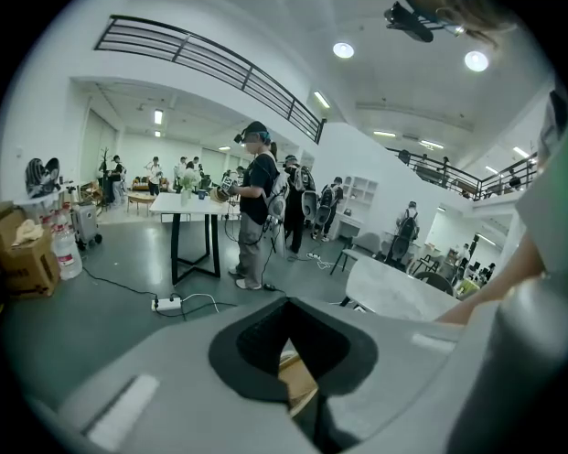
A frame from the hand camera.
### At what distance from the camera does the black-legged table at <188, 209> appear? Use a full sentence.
The black-legged table at <188, 209> is at a depth of 0.89 m.

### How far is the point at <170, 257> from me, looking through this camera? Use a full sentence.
Measured from the camera, the point at <170, 257> is 1.35 m away.

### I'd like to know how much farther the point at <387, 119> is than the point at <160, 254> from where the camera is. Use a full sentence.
Depth-wise, the point at <387, 119> exceeds the point at <160, 254> by 3.18 m.

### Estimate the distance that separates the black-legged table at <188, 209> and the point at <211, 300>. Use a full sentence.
The 3D distance between the black-legged table at <188, 209> and the point at <211, 300> comes to 0.78 m.

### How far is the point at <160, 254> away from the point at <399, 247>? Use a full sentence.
distance from the point at <160, 254> to the point at <399, 247> is roughly 4.20 m

